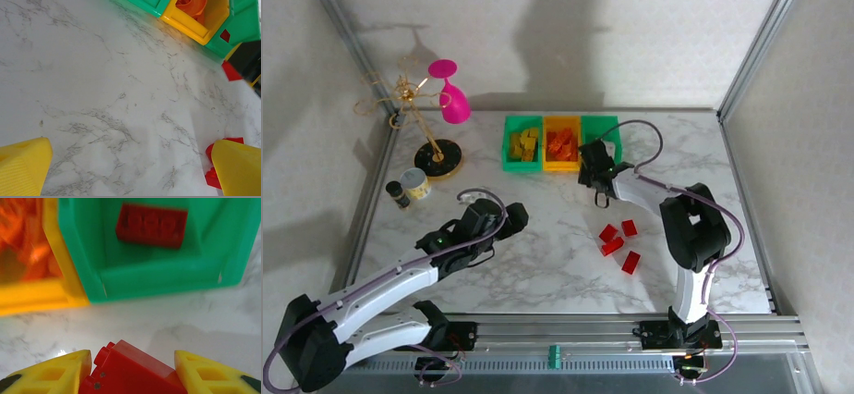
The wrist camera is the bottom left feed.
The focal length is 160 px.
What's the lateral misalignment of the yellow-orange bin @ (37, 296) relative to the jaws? Roughly 0.079 m to the left for the yellow-orange bin @ (37, 296).
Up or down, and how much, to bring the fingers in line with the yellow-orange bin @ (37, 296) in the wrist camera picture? Just 0.017 m up.
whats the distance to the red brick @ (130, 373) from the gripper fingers Around 0.017 m, I'd say.
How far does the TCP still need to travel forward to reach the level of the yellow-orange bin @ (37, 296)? 0.050 m forward.
